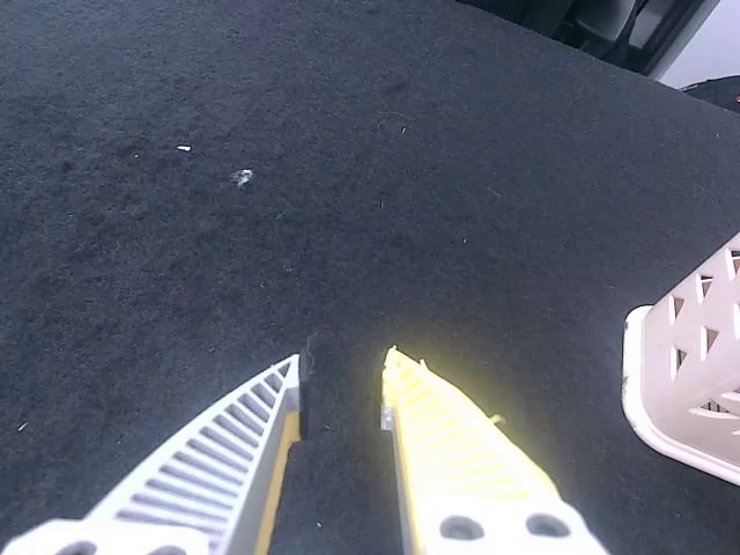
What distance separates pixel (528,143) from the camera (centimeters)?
29.1 centimeters.
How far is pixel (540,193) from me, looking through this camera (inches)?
10.7 inches.
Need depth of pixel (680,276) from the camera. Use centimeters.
25.9 centimeters.
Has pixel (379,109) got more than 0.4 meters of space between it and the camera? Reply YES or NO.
NO.
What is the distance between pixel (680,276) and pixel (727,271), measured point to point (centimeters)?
7.8 centimeters.
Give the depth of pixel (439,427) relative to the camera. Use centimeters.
10.7 centimeters.
